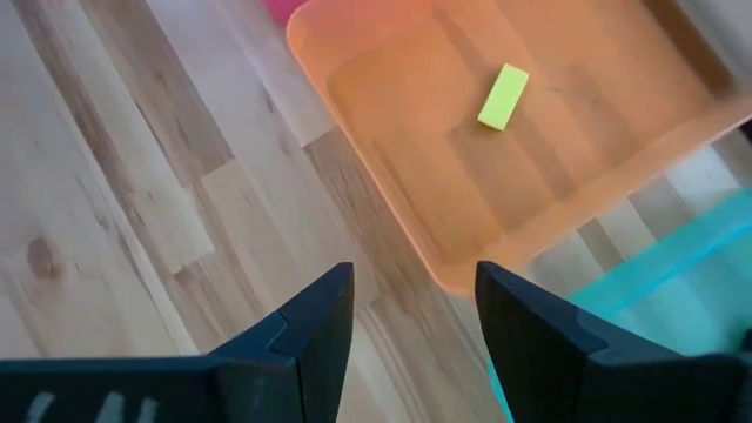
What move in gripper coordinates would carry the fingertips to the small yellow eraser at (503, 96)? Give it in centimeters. The gripper should go 7.3 centimeters to the right, 3.8 centimeters up and 18.3 centimeters forward.
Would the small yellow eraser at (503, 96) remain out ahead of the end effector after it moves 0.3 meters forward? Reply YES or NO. NO
